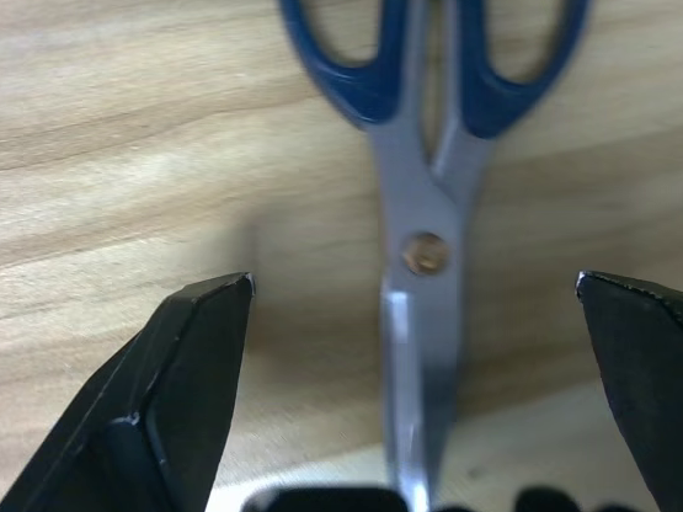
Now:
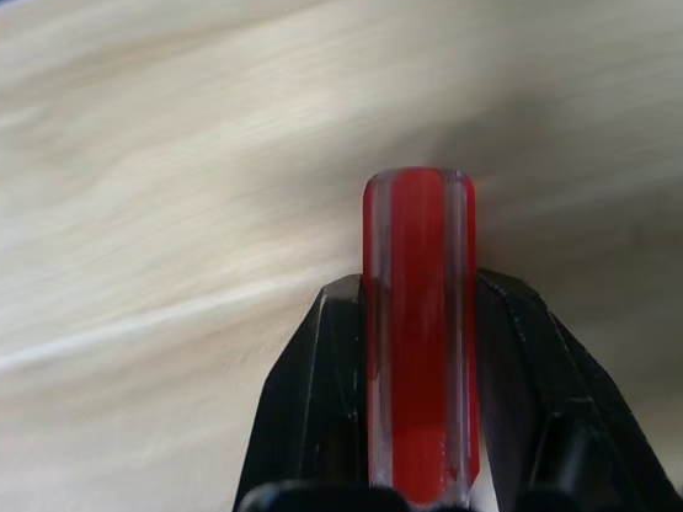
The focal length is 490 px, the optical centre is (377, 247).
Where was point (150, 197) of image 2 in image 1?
out of view
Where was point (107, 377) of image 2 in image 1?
out of view
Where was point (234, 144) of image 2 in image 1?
out of view
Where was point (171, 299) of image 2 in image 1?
out of view
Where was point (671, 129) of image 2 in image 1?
out of view
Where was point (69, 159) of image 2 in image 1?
out of view
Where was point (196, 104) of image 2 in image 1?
out of view
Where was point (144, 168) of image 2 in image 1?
out of view
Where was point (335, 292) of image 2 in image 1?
on the gripper
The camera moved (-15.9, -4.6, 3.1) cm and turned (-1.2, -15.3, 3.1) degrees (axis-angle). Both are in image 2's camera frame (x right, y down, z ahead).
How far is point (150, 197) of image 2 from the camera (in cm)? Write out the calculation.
Match in image 1: out of view, so can't triangulate
Depth by eye ≈ 13.5 cm
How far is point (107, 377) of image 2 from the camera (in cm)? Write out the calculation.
Match in image 1: out of view, so can't triangulate
Depth by eye ≈ 13.5 cm
